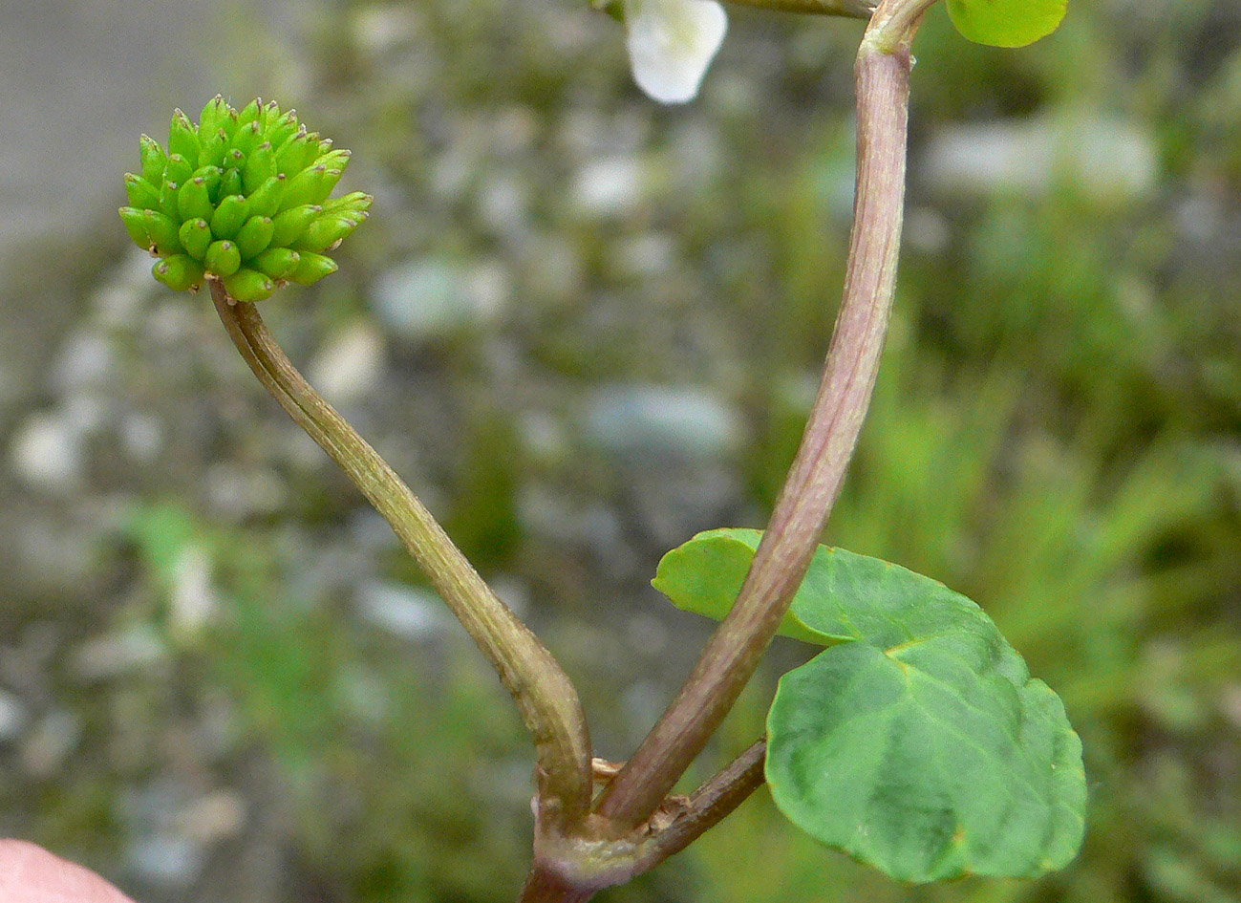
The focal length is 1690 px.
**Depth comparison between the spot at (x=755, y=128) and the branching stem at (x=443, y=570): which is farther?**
The spot at (x=755, y=128) is farther.

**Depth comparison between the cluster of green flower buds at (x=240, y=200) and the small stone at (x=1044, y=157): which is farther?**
The small stone is farther.

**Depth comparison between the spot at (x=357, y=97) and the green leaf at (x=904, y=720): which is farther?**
The spot at (x=357, y=97) is farther.

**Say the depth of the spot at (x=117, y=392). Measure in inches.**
About 7.3 inches from the camera.

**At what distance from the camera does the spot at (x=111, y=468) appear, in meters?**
0.176 meters or so.

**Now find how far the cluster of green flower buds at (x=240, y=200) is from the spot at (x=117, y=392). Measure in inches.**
Best guess: 6.1 inches.

